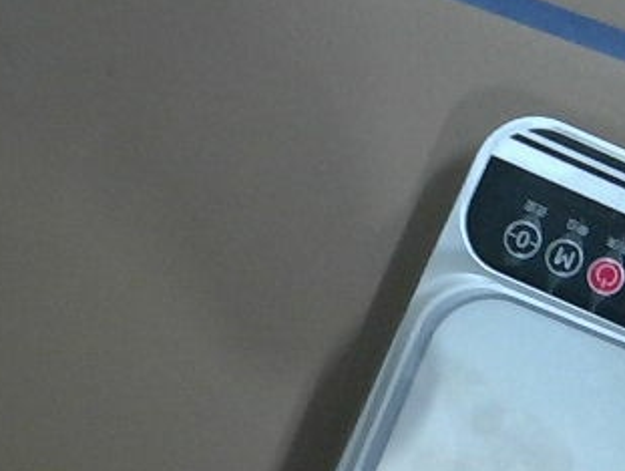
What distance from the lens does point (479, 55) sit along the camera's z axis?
30.9cm

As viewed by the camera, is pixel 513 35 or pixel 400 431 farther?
pixel 513 35

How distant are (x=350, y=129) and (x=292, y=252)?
0.146 ft

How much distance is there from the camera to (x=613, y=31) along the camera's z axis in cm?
31.1

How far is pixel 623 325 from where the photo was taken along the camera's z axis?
0.971 ft

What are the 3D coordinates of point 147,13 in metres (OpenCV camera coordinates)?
(-0.054, -0.072, 0.302)

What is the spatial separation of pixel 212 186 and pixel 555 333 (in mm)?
118

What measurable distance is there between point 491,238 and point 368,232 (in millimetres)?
40

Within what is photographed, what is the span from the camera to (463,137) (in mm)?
309

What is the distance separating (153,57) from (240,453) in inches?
5.21

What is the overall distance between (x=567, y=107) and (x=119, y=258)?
0.16 metres

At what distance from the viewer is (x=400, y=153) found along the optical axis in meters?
0.31

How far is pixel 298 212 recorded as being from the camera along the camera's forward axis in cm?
30.6

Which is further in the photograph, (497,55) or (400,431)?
(497,55)

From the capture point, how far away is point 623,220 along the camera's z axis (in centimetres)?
29.7

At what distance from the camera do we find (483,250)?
11.63 inches

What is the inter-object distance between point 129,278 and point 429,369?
3.94 inches

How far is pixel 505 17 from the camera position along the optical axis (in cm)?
31.0

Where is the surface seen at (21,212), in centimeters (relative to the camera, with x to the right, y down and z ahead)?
(-9.4, -0.7, 30.1)

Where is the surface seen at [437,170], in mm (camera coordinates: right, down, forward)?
(41, -22, 309)
